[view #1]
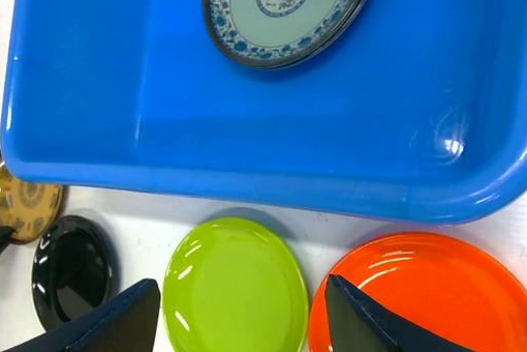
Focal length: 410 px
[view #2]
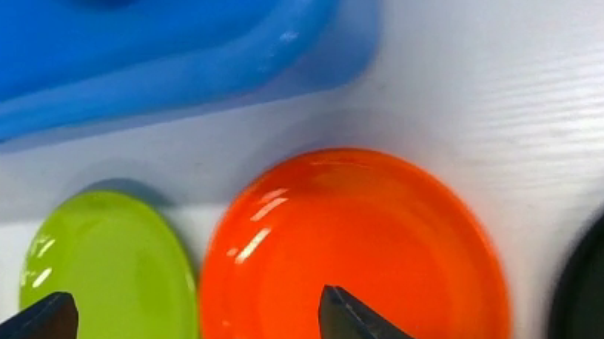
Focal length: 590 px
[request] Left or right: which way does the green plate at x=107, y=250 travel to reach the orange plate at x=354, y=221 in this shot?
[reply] right
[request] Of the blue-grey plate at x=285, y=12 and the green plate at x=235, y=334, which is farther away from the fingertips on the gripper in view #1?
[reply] blue-grey plate
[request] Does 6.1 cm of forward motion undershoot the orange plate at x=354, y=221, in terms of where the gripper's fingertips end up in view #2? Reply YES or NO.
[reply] YES
